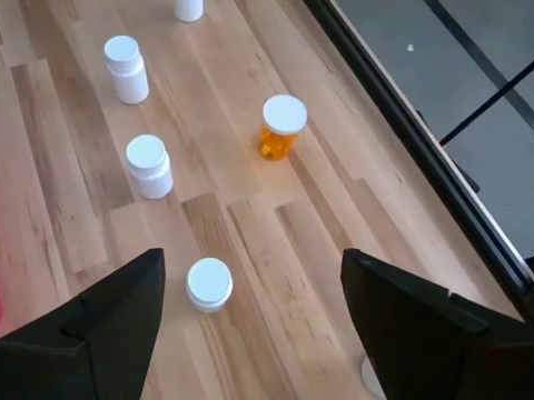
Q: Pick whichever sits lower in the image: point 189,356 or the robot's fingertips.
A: Point 189,356.
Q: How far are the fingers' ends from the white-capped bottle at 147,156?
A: About 24.2 cm.
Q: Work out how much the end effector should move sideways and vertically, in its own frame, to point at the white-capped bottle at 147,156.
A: 8.2 cm to the left, then 2.3 cm down.
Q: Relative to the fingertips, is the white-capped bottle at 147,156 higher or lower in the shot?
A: Higher.
